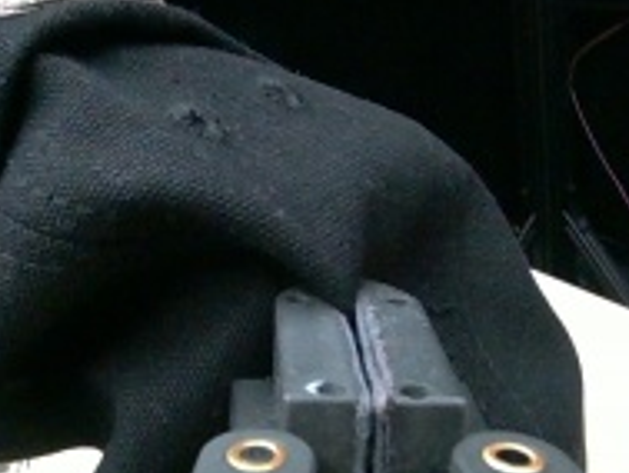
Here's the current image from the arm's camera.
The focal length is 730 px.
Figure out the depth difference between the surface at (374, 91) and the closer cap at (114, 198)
133.3 cm
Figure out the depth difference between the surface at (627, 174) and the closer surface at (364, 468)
146.3 cm
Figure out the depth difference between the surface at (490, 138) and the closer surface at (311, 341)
150.2 cm
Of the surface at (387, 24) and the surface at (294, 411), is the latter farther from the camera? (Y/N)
N
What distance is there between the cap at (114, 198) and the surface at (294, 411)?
3.5 cm
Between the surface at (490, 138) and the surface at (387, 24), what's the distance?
36.0 cm
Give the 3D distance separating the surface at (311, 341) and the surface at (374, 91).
136.9 cm
